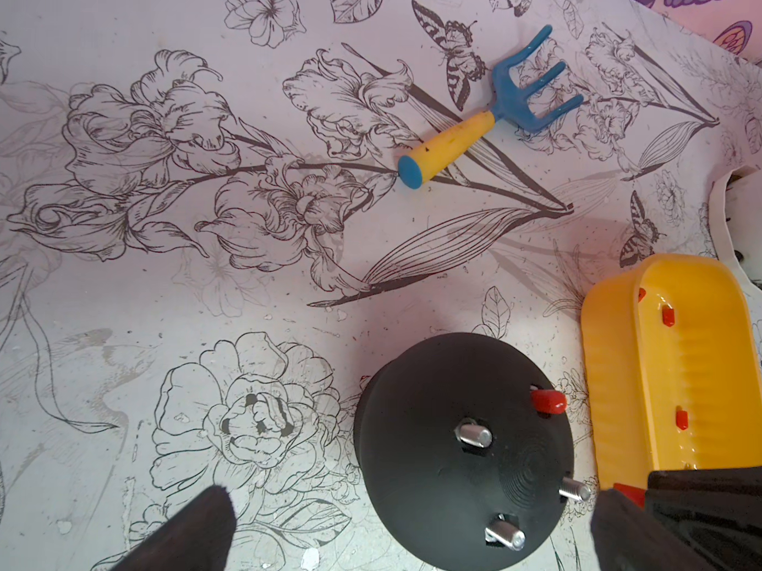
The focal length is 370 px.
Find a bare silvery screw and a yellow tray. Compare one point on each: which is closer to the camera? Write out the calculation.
Bare silvery screw: pixel (500, 532), depth ~ 15.5 cm
Yellow tray: pixel (658, 369), depth ~ 38.6 cm
Depths: 15.5 < 38.6
Closer to the camera: bare silvery screw
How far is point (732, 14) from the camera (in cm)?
53.5
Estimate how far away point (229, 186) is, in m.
0.240
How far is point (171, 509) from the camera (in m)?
0.204
